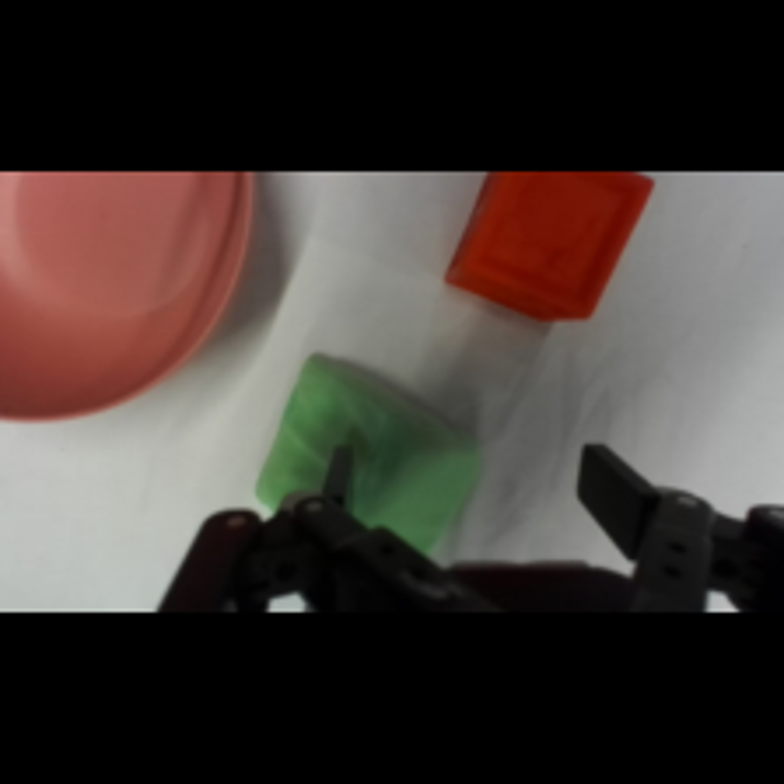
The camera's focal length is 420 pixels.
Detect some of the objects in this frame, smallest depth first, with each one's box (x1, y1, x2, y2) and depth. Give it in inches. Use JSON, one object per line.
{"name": "red plastic cube", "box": [448, 172, 654, 322], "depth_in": 6.4}
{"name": "green cloth", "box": [259, 357, 480, 553], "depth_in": 7.4}
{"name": "pink plate", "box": [0, 172, 252, 420], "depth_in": 8.2}

